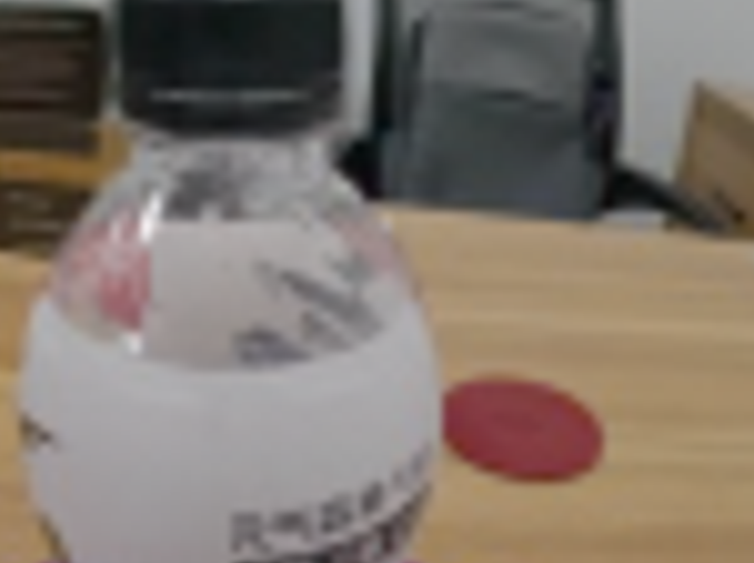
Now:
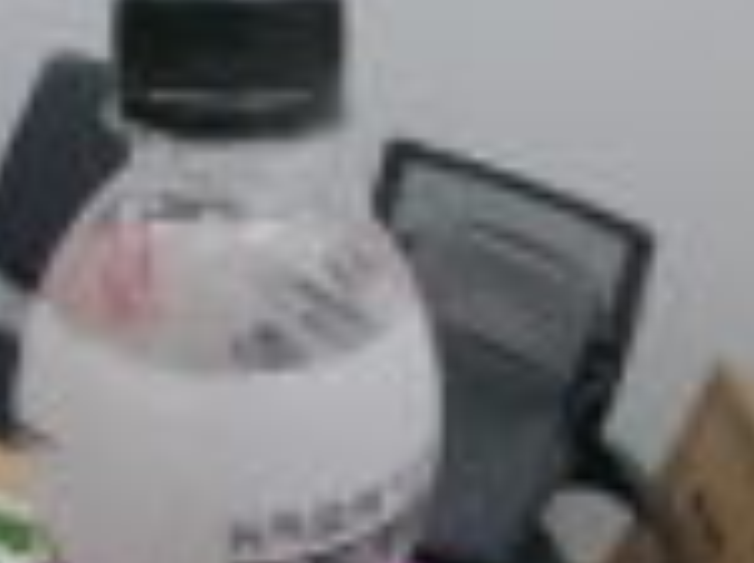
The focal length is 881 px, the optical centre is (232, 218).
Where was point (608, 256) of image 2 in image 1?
[583, 8]
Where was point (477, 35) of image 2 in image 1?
out of view
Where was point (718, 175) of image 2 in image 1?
out of view
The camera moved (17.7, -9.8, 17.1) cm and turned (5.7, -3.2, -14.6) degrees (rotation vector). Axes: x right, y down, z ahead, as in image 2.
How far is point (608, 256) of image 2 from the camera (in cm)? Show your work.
In image 1: (583, 8)
Lens distortion: too large to triangulate
Depth ≈ 118.1 cm
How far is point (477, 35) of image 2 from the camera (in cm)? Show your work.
In image 1: out of view, so can't triangulate
Depth ≈ 147.3 cm
